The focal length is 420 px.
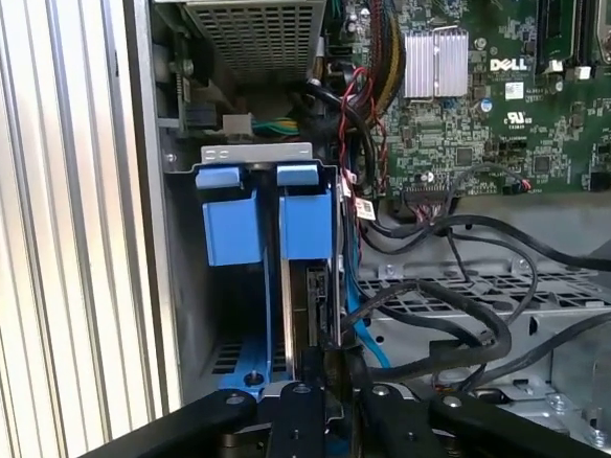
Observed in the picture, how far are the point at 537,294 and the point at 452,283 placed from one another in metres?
0.053

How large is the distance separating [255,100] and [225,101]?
2.38 inches

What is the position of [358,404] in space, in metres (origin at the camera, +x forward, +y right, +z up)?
(0.105, 0.014, -0.045)

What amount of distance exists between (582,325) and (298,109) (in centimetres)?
20.7

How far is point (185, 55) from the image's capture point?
0.179m

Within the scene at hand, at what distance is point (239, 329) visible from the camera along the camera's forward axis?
0.281 m

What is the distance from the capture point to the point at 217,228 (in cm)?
16.9

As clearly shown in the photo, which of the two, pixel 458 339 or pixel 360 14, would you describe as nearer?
pixel 458 339

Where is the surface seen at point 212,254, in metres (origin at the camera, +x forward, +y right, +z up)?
(0.169, -0.038, -0.011)

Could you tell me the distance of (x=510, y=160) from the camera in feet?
1.014

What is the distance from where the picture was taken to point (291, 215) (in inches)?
6.64

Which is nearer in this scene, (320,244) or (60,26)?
(320,244)

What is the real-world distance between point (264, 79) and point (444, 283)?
0.617ft

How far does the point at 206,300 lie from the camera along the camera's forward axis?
0.770ft

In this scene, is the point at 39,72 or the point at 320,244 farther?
the point at 39,72

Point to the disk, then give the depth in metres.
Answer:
(315, 294), 0.179 metres

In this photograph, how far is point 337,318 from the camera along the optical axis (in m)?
0.183

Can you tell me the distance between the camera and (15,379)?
1.067 feet
